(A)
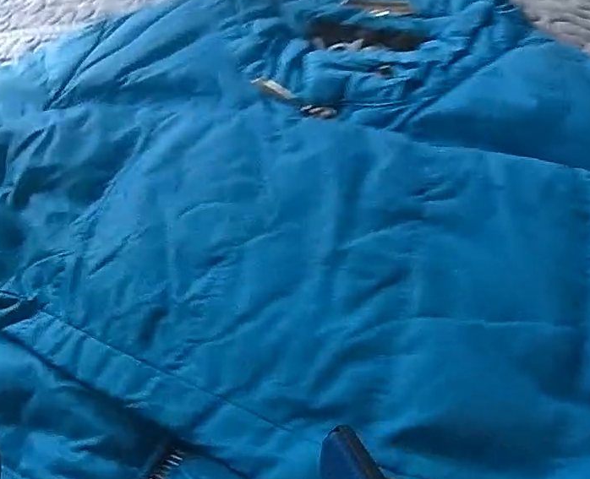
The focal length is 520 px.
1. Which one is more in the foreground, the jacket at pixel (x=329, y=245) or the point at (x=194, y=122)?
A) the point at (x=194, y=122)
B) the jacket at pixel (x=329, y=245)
B)
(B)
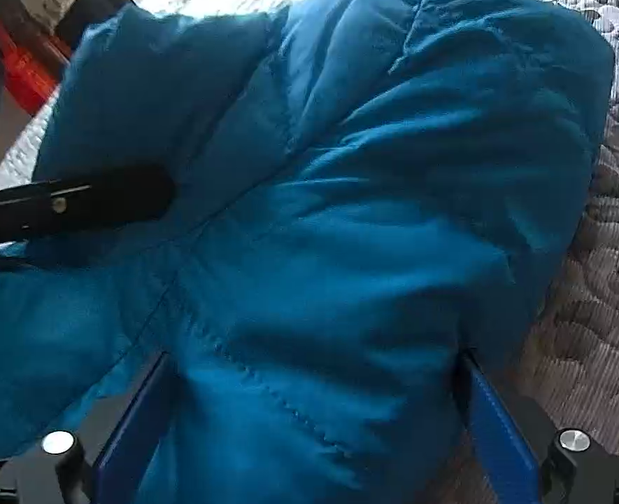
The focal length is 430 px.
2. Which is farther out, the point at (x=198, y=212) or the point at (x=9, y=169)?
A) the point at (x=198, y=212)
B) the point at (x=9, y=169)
B)
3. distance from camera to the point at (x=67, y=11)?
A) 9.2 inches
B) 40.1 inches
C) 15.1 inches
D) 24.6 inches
B)
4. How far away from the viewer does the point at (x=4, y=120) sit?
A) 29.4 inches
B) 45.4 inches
B)
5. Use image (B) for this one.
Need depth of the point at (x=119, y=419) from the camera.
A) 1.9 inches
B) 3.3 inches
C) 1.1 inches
B)
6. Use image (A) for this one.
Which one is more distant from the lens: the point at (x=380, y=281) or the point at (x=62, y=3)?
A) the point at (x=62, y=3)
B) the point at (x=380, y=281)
A)
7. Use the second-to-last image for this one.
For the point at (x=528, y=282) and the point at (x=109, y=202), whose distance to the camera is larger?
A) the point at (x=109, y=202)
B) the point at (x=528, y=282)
A)
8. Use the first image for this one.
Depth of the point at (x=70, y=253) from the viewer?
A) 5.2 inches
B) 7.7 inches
B)
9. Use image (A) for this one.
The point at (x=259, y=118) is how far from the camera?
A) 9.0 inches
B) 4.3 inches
A)
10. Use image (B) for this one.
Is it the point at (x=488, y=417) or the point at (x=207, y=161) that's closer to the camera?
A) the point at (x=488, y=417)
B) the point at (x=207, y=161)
A)
